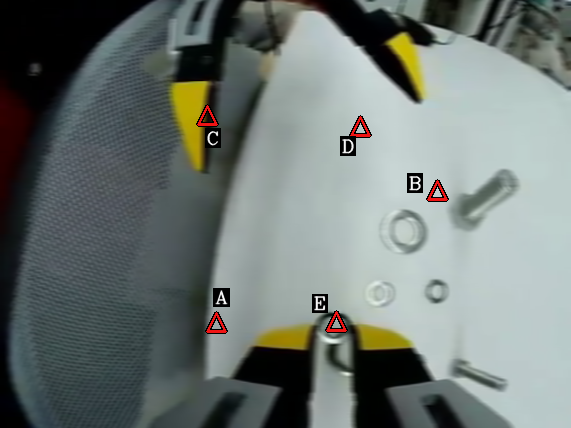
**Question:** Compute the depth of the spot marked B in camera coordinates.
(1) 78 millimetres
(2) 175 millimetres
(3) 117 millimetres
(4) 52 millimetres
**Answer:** 2

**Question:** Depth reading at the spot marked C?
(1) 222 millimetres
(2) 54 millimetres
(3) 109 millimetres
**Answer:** 3

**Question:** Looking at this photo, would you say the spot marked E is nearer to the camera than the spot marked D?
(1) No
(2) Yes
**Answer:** 2

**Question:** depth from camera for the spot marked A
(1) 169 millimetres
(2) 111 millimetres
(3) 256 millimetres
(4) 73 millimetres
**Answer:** 1

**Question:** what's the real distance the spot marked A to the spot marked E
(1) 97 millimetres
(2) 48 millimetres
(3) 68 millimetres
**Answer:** 1

